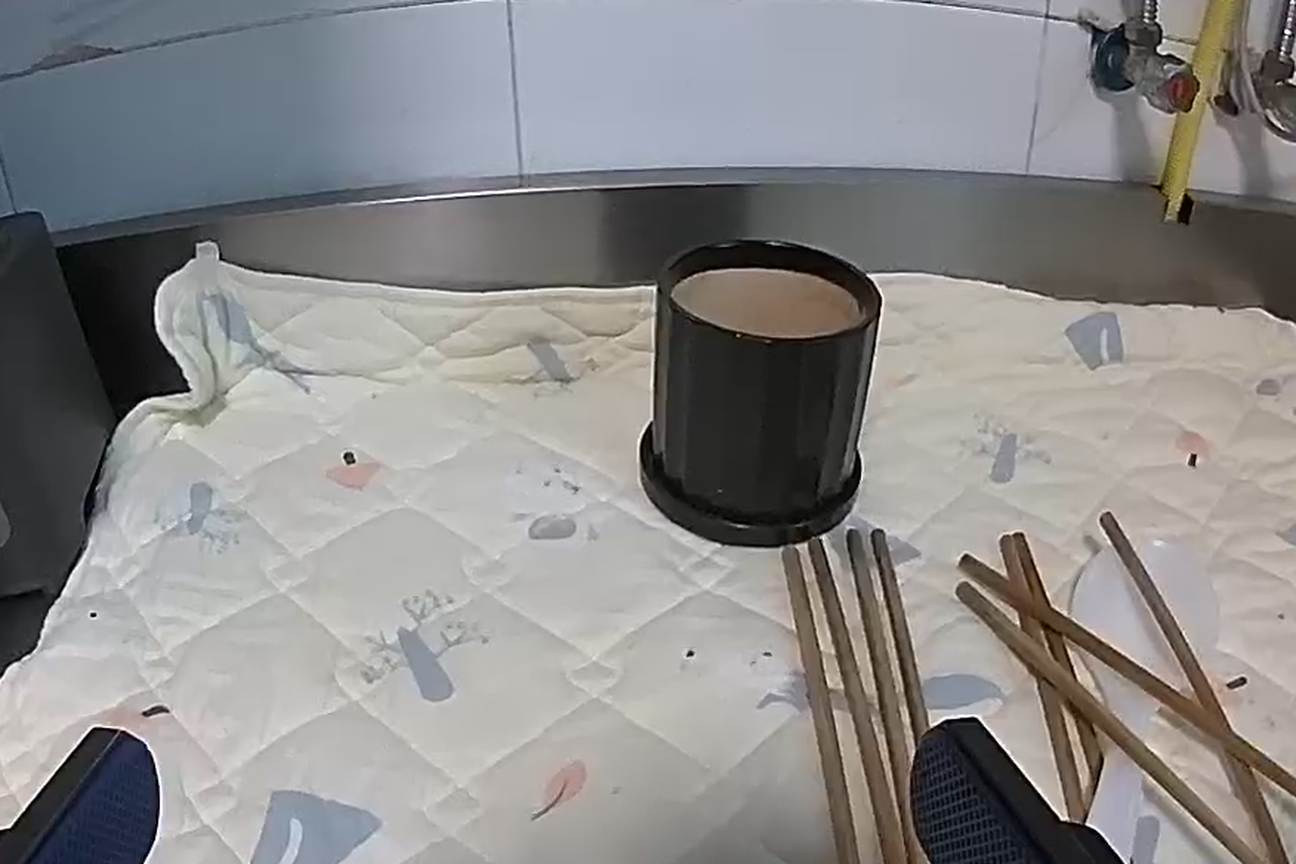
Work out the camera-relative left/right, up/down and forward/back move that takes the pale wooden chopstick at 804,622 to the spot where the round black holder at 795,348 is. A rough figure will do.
Left: 10mm, up: 116mm, back: 17mm
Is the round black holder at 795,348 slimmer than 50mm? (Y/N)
N
